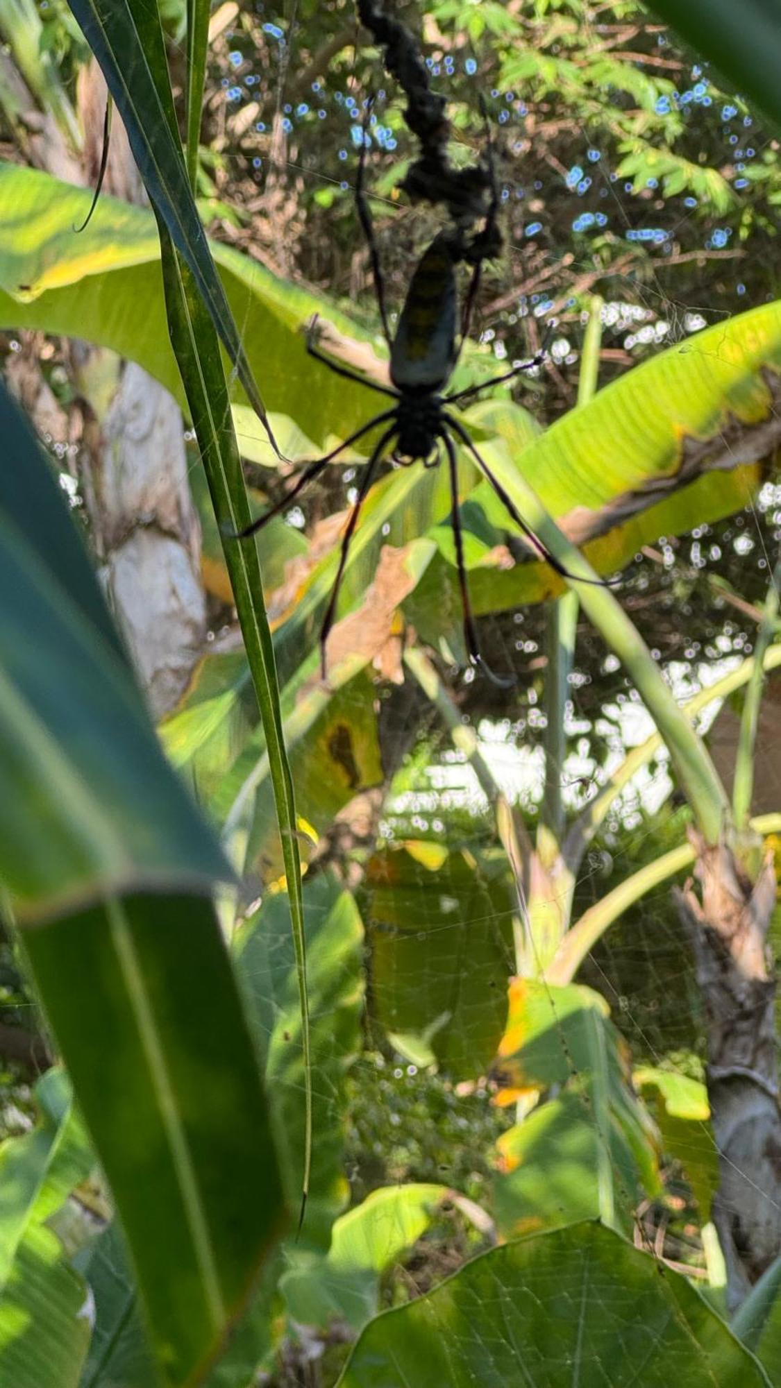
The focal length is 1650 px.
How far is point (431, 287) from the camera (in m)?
0.51
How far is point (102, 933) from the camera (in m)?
0.29
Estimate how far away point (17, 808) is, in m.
0.29
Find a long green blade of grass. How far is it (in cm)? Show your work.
Location: (244, 579)
Edges: (160, 225), (306, 1189)
Size in pixels = √((306 - 160)² + (1189 - 225)²) = 975 px
Physical size ≈ 23.0 cm
Depth = focal length × physical size / size in pixels = 1650 × 23.0 / 975 = 38.9 cm
